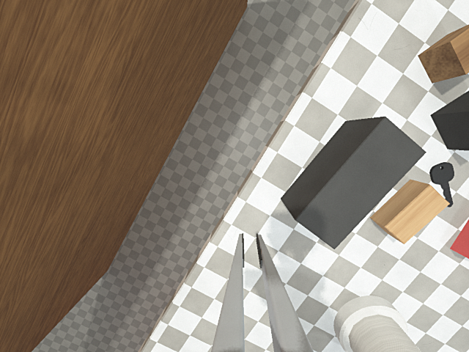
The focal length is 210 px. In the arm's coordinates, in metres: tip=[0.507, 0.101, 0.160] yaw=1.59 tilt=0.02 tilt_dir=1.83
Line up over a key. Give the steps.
Key: pixel (443, 178)
Spot straight below the gripper: (245, 200)
Gap right in the picture ≈ 0.237 m
Gap up in the picture ≈ 0.034 m
Picture right, in the arm's axes = (cos(yaw), sin(yaw)) = (cos(1.59), sin(1.59)) = (-0.019, 1.000)
Picture up, in the arm's axes = (-sin(yaw), cos(yaw)) = (-1.000, -0.019)
Move = gap right × picture right + gap up × picture up = 0.237 × (-0.019, 1.000) + 0.034 × (-1.000, -0.019) = (-0.039, 0.236) m
Goal = tip + move = (0.507, 0.101) + (-0.039, 0.236) = (0.468, 0.337) m
Distance to move = √((-0.039)² + 0.236²) = 0.239 m
Lined up to begin with (within 0.02 m)? 0.239 ≥ 0.02, so no
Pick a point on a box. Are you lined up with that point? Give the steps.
Box: pixel (350, 177)
Spot straight below the gripper: (245, 200)
Gap right in the picture ≈ 0.090 m
Gap up in the picture ≈ 0.046 m
Picture right, in the arm's axes = (cos(yaw), sin(yaw)) = (cos(1.59), sin(1.59)) = (-0.019, 1.000)
Picture up, in the arm's axes = (-sin(yaw), cos(yaw)) = (-1.000, -0.019)
Move = gap right × picture right + gap up × picture up = 0.090 × (-0.019, 1.000) + 0.046 × (-1.000, -0.019) = (-0.048, 0.089) m
Goal = tip + move = (0.507, 0.101) + (-0.048, 0.089) = (0.459, 0.190) m
Distance to move = √((-0.048)² + 0.089²) = 0.101 m
Lined up (within 0.02 m)? 0.101 ≥ 0.02, so no
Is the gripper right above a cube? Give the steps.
Cube: pixel (448, 56)
Spot straight below the gripper: (245, 200)
Gap right in the picture ≈ 0.189 m
Gap up in the picture ≈ 0.158 m
Picture right, in the arm's axes = (cos(yaw), sin(yaw)) = (cos(1.59), sin(1.59)) = (-0.019, 1.000)
Picture up, in the arm's axes = (-sin(yaw), cos(yaw)) = (-1.000, -0.019)
Move = gap right × picture right + gap up × picture up = 0.189 × (-0.019, 1.000) + 0.158 × (-1.000, -0.019) = (-0.162, 0.186) m
Goal = tip + move = (0.507, 0.101) + (-0.162, 0.186) = (0.345, 0.287) m
Distance to move = √((-0.162)² + 0.186²) = 0.247 m
Lined up (within 0.02 m)? 0.247 ≥ 0.02, so no
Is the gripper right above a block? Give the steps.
Block: pixel (410, 210)
Spot straight below the gripper: (245, 200)
Gap right in the picture ≈ 0.182 m
Gap up in the picture ≈ 0.002 m
Picture right, in the arm's axes = (cos(yaw), sin(yaw)) = (cos(1.59), sin(1.59)) = (-0.019, 1.000)
Picture up, in the arm's axes = (-sin(yaw), cos(yaw)) = (-1.000, -0.019)
Move = gap right × picture right + gap up × picture up = 0.182 × (-0.019, 1.000) + 0.002 × (-1.000, -0.019) = (-0.005, 0.182) m
Goal = tip + move = (0.507, 0.101) + (-0.005, 0.182) = (0.502, 0.283) m
Distance to move = √((-0.005)² + 0.182²) = 0.182 m
Lined up (within 0.02 m)? 0.182 ≥ 0.02, so no
